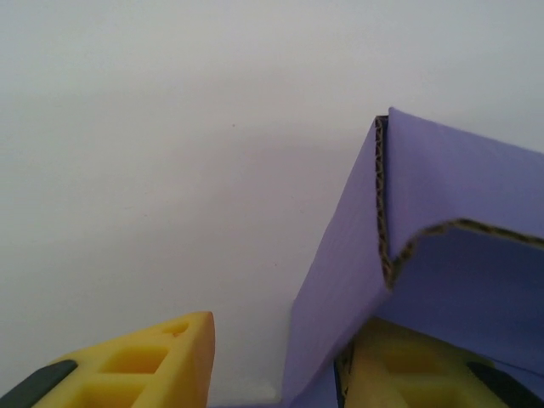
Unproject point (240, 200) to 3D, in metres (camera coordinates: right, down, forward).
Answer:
(-0.014, -0.002, 0.169)

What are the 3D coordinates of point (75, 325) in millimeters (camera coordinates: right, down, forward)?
(-80, 50, 136)

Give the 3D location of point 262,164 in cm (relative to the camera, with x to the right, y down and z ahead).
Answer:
(-0.3, -2.1, 18.0)

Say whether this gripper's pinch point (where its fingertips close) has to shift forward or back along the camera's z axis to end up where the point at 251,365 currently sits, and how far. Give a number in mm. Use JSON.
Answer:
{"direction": "forward", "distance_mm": 43}

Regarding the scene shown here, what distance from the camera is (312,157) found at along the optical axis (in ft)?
0.606

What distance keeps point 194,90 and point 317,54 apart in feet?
0.287

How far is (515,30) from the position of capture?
0.257 metres

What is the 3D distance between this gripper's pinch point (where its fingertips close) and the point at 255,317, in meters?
0.054

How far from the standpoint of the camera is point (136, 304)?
14.2 centimetres

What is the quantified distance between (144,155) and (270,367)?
0.395ft

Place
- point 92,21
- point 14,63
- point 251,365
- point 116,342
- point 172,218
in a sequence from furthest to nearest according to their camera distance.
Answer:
point 92,21 > point 14,63 > point 172,218 > point 251,365 > point 116,342

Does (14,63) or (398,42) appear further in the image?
(398,42)

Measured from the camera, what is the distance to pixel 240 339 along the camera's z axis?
0.140 metres

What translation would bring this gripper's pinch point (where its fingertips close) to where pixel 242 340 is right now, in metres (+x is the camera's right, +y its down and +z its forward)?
(-0.013, 0.023, 0.047)

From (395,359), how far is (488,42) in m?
0.272

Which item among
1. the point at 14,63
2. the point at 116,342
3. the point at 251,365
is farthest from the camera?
the point at 14,63

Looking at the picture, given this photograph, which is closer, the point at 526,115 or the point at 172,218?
the point at 172,218

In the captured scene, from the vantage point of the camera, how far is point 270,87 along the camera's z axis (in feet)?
0.674

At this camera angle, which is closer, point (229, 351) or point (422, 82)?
point (229, 351)

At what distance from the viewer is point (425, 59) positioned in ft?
0.760

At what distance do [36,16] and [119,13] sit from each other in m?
0.051

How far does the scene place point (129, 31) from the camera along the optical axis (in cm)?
21.7

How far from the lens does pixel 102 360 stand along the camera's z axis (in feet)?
0.216

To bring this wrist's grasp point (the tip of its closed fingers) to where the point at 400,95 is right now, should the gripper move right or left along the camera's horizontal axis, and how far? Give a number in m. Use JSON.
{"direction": "right", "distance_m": 0.083}

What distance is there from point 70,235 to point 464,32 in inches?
11.65

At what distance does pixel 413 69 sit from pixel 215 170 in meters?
0.155

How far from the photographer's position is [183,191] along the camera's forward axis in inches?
6.62
